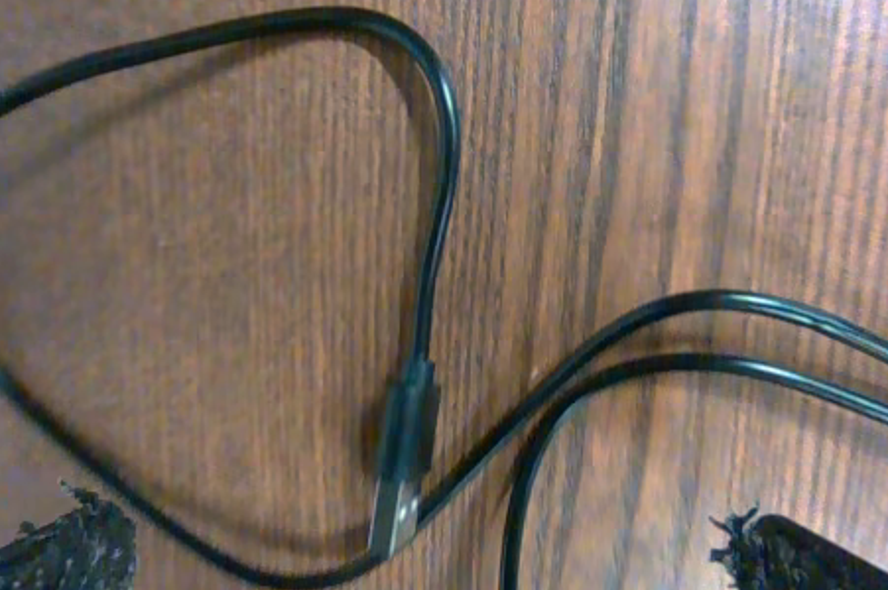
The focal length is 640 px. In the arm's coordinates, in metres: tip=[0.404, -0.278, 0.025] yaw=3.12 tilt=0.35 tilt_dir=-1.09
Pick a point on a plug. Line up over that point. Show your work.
Plug: pixel (406, 435)
Going straight down, the gripper lands at: (469, 475)
Error right in the picture ~ -0.011 m
Error up in the picture ~ 0.009 m
Picture right, in the arm's axes = (cos(yaw), sin(yaw)) = (cos(3.12), sin(3.12)) = (-1.000, 0.022)
Picture up, in the arm's axes = (-sin(yaw), cos(yaw)) = (-0.022, -1.000)
Move = error right * picture right + error up * picture up = -0.011 * (-1.000, 0.022) + 0.009 * (-0.022, -1.000) = (0.011, -0.009) m
Target = tip + move = (0.404, -0.278) + (0.011, -0.009) = (0.415, -0.287) m
Distance to move = sqrt(0.011**2 + (-0.009)**2) = 0.014 m
Lined up to begin with (within 0.02 m)? 0.014 < 0.02, so yes
